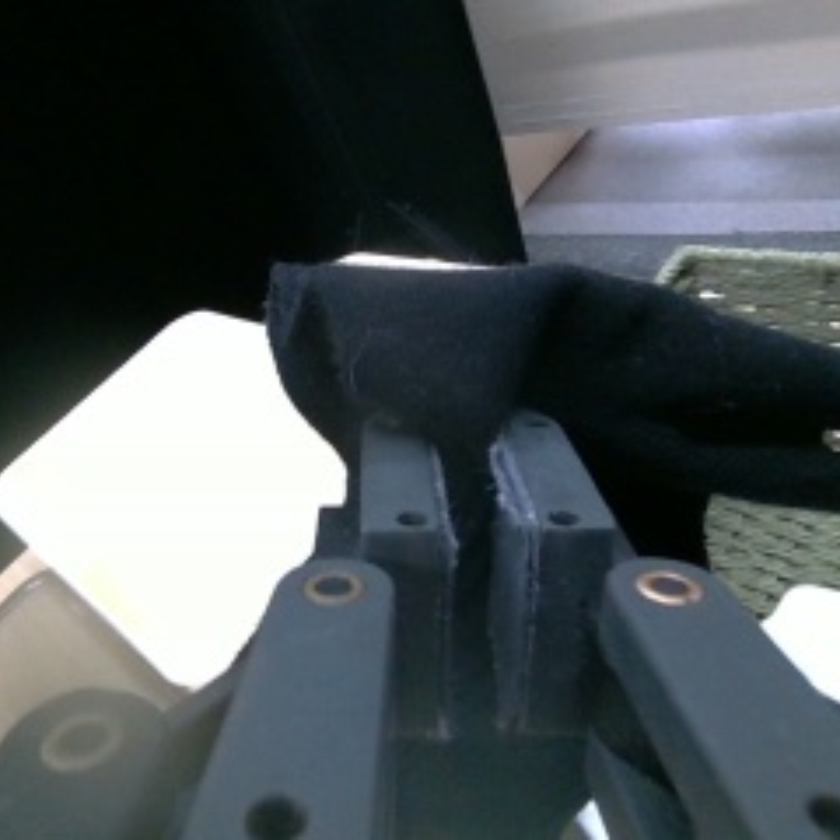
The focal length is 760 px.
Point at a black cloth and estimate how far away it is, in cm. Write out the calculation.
Position in the image: (694, 400)
Endpoints: (277, 361), (824, 442)
Size in pixels = √((824 − 277)² + (442 − 361)²) = 553 px
Actual size ≈ 8.6 cm
Distance = focal length × actual size / size in pixels = 760 × 8.6 / 553 = 11.8 cm
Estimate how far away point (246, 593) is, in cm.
41.7
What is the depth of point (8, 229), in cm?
126.6
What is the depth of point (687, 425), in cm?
11.2
